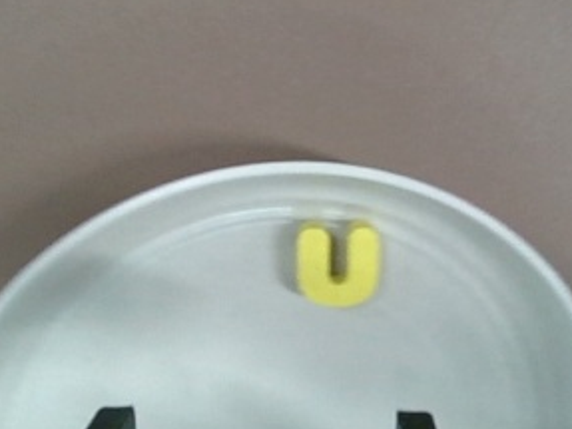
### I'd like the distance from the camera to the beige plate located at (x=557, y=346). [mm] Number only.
228

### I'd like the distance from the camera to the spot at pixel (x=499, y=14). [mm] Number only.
221

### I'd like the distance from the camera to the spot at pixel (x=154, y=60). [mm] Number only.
215

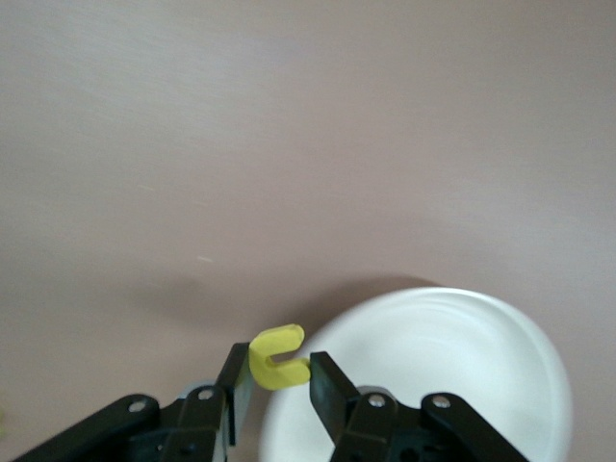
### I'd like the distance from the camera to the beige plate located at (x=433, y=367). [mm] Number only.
250

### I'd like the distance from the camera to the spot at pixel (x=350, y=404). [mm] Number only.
113

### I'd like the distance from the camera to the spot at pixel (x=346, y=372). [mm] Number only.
240

